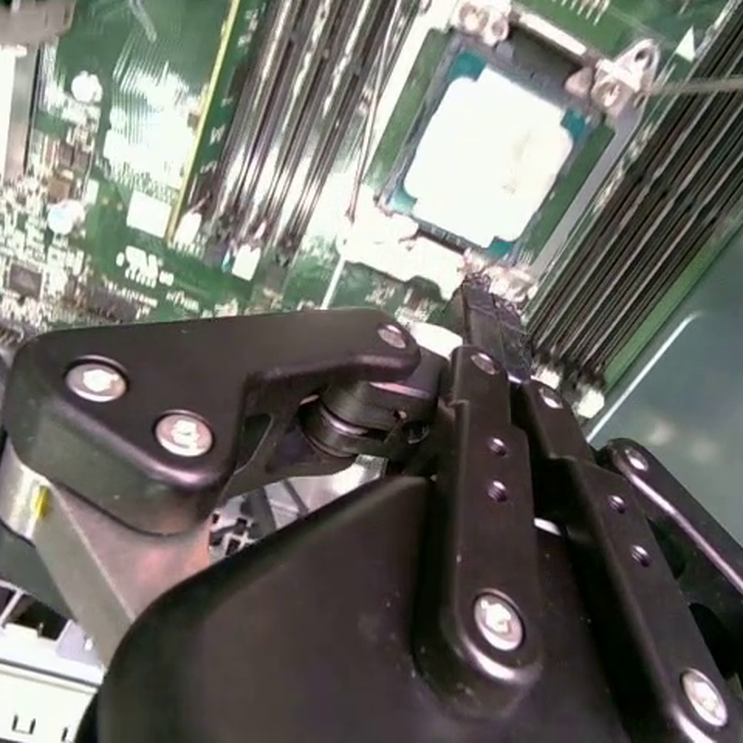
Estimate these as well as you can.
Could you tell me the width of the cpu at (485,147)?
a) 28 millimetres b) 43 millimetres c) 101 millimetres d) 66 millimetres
b
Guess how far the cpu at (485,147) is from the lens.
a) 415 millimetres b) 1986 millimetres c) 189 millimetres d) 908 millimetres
c
